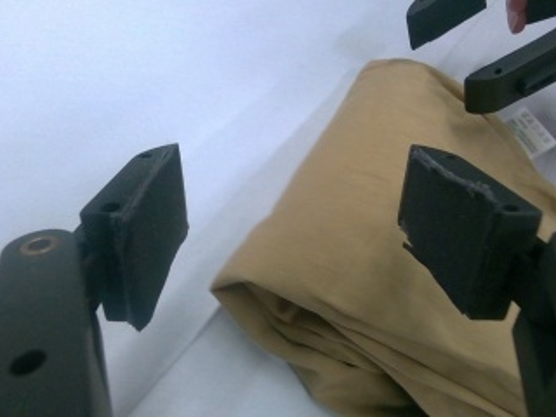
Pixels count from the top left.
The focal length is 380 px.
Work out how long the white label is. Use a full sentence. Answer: Measured along its longest side, the white label is about 1.0 inches.
